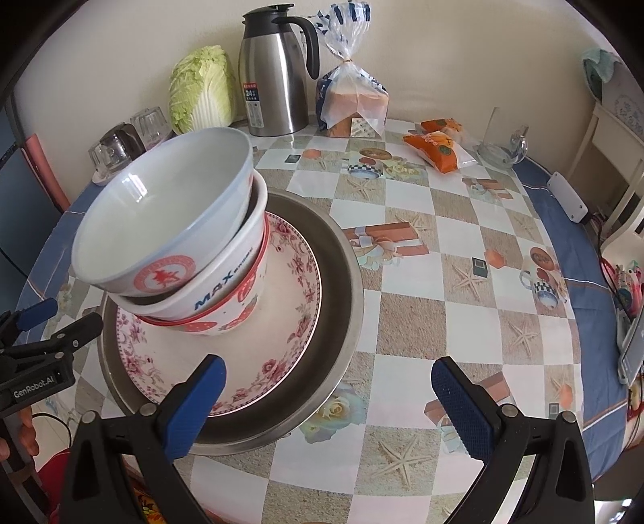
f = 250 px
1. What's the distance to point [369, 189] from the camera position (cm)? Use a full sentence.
From the lens, point [369, 189] is about 31.2 cm away.
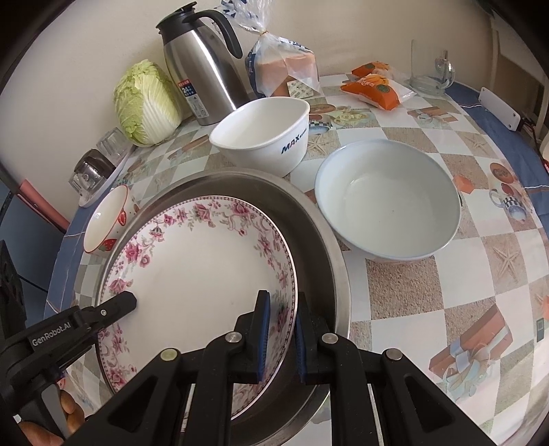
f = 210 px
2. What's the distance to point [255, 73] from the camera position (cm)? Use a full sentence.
From the lens, point [255, 73] is about 27.4 cm away.
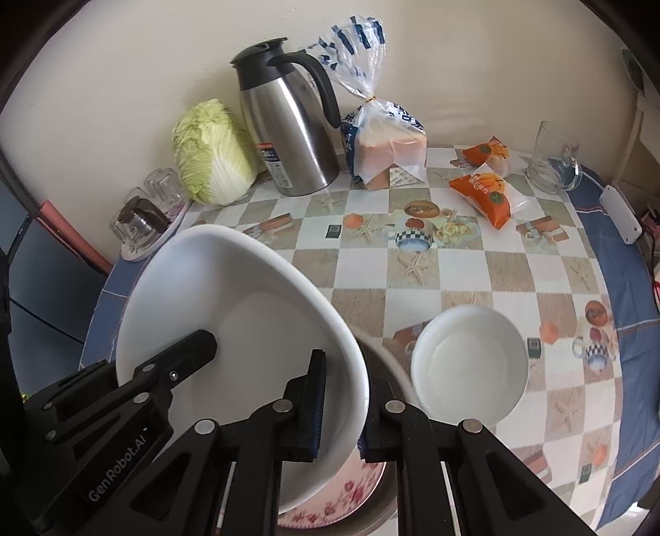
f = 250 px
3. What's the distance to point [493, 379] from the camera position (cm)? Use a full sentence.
From the lens, point [493, 379] is about 20.2 cm away.
